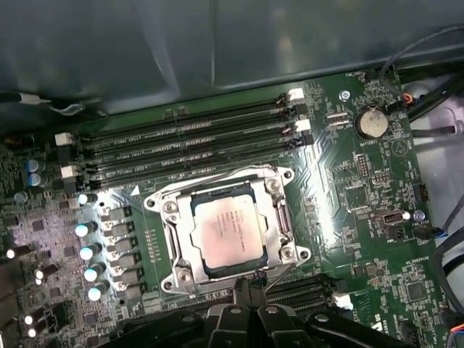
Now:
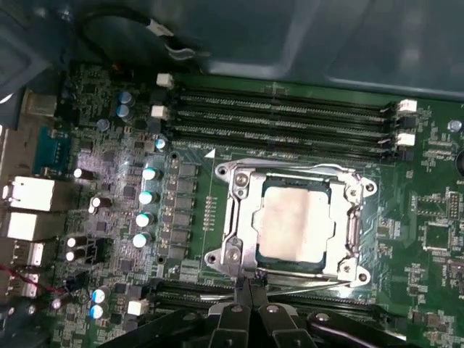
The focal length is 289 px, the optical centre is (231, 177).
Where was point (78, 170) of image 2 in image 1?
[10, 250]
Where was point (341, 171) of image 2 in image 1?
[258, 168]
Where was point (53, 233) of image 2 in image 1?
[8, 317]
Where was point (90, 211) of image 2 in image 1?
[38, 283]
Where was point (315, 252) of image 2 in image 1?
[255, 249]
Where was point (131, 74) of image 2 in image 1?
[31, 138]
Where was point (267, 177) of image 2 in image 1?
[192, 196]
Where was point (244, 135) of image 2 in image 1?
[161, 163]
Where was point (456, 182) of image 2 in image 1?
[359, 145]
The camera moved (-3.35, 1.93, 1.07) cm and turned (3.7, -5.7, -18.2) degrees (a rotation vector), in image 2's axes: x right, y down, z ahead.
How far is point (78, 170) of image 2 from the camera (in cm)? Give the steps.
Match in image 1: (10, 250)
Lens distortion: small
Without the rotation = (10, 250) rotated by (-3.7, 5.7, 18.2) degrees = (37, 199)
Parallax in x = 37 - 78 = -41 px
Pixels from centre = 37 - 231 = -194 px
Depth = (focal length × move right - pixels from centre × move ahead) / parallax = (289 × (-3.35) - (-194) × 1.07) / (-41) = (-968.15 - (-207.58)) / (-41) = -760.57 / (-41) = 18.6 cm
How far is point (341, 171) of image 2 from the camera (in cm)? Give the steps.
Match in image 1: (258, 168)
Lens distortion: small
Without the rotation = (258, 168) rotated by (-3.7, 5.7, 18.2) degrees = (285, 200)
Parallax in x = 285 - 341 = -56 px
Pixels from centre = 285 - 231 = 54 px
Depth = (focal length × move right - pixels from centre × move ahead) / parallax = (289 × (-3.35) - 54 × 1.07) / (-56) = (-968.15 - 57.78) / (-56) = -1025.93 / (-56) = 18.3 cm
